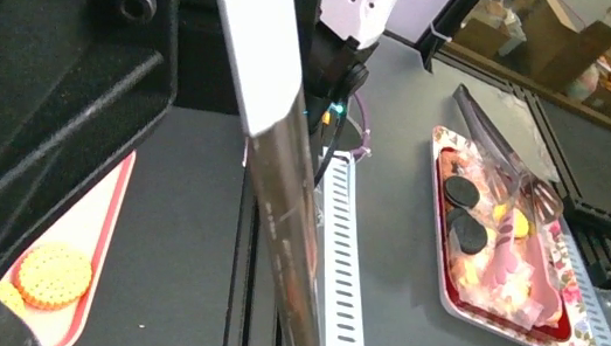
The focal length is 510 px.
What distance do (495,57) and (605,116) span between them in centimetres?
91.0

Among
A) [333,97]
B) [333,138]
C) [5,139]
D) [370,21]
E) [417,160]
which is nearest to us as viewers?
[5,139]

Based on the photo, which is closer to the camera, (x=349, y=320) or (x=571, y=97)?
(x=349, y=320)

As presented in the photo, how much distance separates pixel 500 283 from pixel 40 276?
1.380ft

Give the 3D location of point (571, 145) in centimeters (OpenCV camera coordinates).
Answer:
(149.4, -15.5, 282.0)

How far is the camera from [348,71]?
514 millimetres

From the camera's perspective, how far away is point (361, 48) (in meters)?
0.488

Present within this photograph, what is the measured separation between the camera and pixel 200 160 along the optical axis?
0.506m

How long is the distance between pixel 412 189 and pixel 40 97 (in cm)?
58.2

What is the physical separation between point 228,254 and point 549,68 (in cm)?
315.7

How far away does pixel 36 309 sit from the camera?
0.354 metres

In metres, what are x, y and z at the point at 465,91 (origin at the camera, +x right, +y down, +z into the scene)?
(0.256, -0.130, 0.802)

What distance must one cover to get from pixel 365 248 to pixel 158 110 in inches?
17.95

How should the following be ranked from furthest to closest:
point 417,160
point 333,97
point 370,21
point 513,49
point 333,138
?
point 513,49
point 417,160
point 333,138
point 333,97
point 370,21

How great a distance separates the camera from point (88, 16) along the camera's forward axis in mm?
83

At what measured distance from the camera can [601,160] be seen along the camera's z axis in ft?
9.428

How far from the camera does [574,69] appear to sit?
312.2 centimetres

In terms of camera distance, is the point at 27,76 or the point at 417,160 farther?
the point at 417,160

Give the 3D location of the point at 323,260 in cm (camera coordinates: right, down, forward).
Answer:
(1.7, 8.4, 50.2)

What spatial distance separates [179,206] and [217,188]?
0.046m

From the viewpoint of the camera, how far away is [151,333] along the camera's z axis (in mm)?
386

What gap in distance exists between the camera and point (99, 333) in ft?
1.210

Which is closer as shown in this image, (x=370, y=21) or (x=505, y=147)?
(x=370, y=21)
